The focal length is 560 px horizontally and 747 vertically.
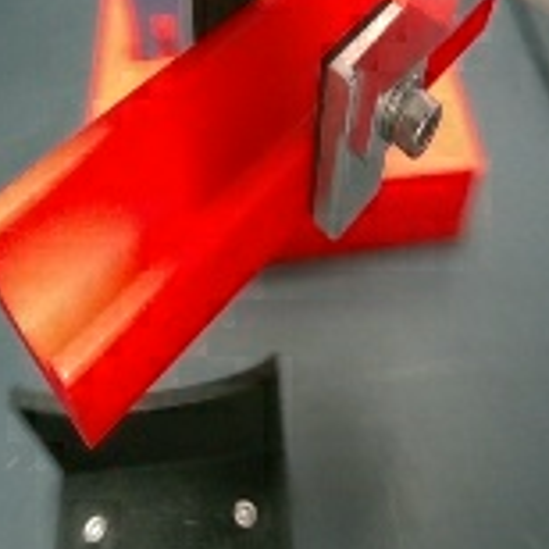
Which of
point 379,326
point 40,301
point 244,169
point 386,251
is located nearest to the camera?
point 40,301

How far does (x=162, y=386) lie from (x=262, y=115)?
0.678ft

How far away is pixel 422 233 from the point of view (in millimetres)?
347

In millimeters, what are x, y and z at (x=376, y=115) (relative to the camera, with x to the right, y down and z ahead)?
(23, -27, 124)

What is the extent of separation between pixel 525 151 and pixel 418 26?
29.5 centimetres

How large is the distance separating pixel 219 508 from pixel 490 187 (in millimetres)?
233

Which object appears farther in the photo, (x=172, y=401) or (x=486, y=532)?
(x=486, y=532)

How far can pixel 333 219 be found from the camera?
14.7cm

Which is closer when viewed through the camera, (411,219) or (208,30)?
(208,30)

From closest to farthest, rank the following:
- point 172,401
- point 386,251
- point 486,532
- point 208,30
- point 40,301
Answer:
point 40,301, point 208,30, point 172,401, point 486,532, point 386,251

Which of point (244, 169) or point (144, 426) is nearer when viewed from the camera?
point (244, 169)

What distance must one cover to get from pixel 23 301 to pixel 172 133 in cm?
4.4

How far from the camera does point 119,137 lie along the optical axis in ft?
0.407

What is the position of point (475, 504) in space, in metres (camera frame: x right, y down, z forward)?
(0.101, 0.086, 0.285)

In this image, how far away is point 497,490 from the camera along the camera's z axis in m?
0.288

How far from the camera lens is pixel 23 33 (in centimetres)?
47.5

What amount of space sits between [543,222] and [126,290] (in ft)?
1.028

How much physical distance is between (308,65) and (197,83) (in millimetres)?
33

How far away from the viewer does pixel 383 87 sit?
4.78 inches

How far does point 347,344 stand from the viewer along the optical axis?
0.327 m

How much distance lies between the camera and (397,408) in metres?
0.309

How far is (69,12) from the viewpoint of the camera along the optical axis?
1.592 feet

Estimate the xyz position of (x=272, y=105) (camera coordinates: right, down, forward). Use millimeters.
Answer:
(-1, -33, 143)
